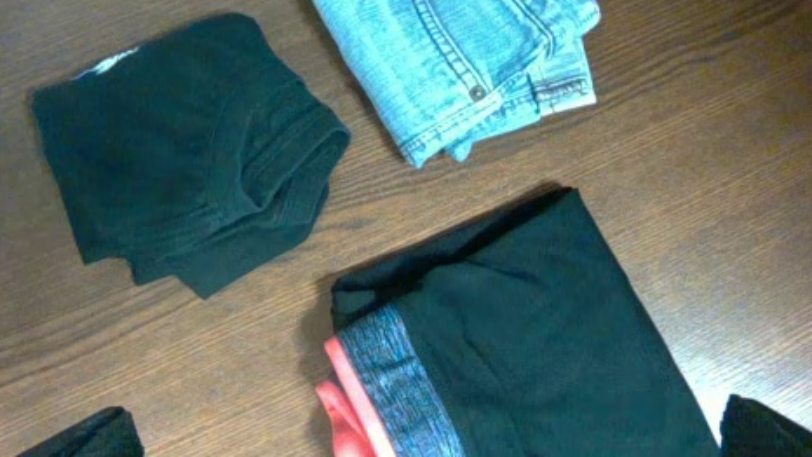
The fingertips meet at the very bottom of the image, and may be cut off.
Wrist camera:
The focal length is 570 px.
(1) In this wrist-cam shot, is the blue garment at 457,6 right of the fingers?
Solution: Yes.
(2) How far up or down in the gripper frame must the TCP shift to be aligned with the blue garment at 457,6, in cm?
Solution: Up by 5.3 centimeters.
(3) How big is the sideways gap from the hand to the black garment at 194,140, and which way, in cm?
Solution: Left by 12.9 centimeters.
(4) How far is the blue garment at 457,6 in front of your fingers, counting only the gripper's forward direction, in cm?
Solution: 30.5 centimeters.
